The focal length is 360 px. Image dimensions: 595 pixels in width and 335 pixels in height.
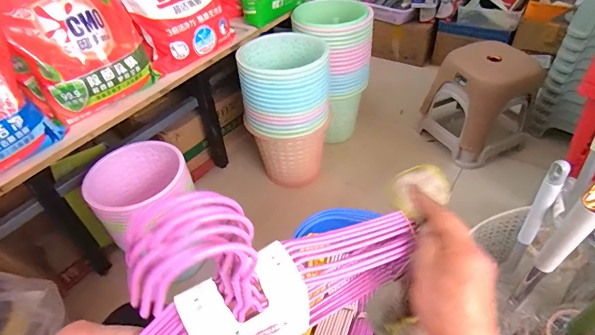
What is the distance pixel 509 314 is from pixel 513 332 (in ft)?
0.179

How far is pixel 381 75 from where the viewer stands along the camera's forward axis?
190.2 cm

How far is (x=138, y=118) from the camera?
1.276 meters

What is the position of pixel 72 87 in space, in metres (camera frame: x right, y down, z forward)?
(-0.469, -0.168, 0.762)

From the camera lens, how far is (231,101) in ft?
4.393

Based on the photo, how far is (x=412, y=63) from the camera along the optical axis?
6.004ft

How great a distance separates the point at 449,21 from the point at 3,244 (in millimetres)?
1922

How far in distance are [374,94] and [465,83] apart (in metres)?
0.782

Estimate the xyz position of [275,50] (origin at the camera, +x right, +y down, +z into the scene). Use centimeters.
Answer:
(-6.9, -36.6, 114.1)

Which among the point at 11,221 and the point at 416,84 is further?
the point at 416,84

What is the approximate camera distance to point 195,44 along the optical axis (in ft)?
3.142

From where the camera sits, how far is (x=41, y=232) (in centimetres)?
113.1

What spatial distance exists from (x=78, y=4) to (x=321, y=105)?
0.639m

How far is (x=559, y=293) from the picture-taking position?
27.70 inches

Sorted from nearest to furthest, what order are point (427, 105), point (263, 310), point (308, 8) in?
point (263, 310), point (308, 8), point (427, 105)

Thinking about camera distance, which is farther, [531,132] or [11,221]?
[531,132]

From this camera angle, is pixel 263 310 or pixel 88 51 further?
pixel 88 51

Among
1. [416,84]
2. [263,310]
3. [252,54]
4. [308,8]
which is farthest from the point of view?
[416,84]

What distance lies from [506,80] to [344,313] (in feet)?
3.022

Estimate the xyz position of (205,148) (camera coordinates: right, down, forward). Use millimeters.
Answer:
(-340, -72, 1354)

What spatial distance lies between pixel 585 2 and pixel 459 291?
1.313 meters

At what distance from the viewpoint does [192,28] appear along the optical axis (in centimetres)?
93.6

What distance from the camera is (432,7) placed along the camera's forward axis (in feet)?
5.573
